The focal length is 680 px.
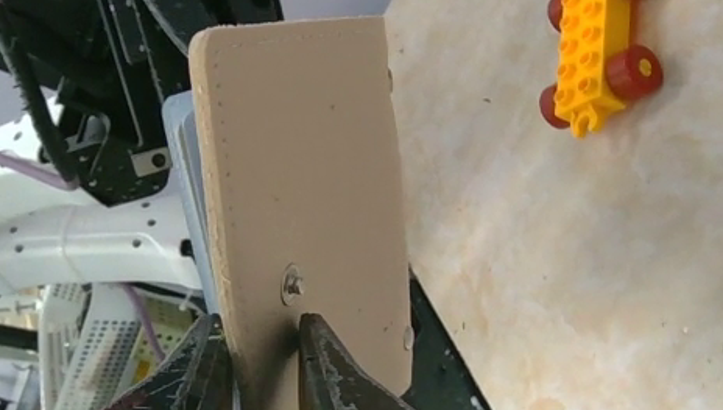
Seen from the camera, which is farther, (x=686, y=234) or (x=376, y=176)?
(x=686, y=234)

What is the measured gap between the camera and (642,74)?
1.201 feet

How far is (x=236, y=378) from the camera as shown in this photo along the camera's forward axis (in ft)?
0.432

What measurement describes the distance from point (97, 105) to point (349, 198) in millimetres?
241

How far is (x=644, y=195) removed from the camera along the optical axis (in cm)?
36.0

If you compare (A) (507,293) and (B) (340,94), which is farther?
(A) (507,293)

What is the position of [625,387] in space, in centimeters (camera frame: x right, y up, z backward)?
(12.4, -8.7, -33.2)

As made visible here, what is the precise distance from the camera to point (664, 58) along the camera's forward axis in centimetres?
37.7

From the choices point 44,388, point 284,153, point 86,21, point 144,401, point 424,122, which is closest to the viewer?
point 144,401

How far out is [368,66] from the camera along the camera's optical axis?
0.162m

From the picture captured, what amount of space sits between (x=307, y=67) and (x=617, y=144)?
28.2cm

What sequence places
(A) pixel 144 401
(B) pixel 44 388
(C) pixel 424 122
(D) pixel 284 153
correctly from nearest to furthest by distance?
(A) pixel 144 401 → (D) pixel 284 153 → (C) pixel 424 122 → (B) pixel 44 388

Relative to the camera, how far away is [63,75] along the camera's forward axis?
1.083 ft

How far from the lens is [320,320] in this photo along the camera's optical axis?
0.133 meters

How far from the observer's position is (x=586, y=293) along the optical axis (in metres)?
0.371

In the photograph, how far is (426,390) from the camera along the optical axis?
1.502 feet

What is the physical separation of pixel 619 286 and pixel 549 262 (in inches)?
2.09

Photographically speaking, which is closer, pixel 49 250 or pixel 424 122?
pixel 49 250

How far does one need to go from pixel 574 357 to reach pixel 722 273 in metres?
0.086

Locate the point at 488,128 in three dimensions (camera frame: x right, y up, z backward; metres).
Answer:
(0.089, 0.054, -0.496)

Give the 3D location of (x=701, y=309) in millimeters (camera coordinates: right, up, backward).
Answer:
(148, -46, -312)

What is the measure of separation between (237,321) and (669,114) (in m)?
0.298

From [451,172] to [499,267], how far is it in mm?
106
